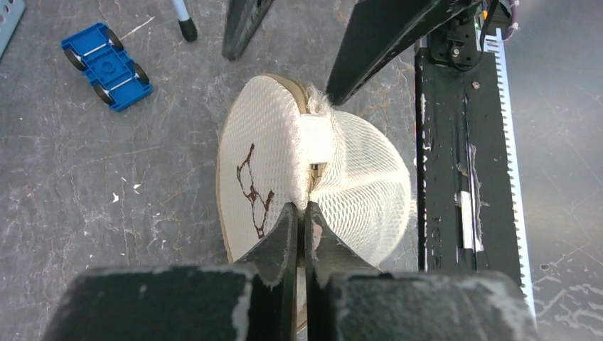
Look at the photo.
The width of the blue toy car is 5 centimeters.
Measured from the camera, the blue toy car is 36 centimeters away.
Physically, the blue toy car is about 10 centimeters in length.
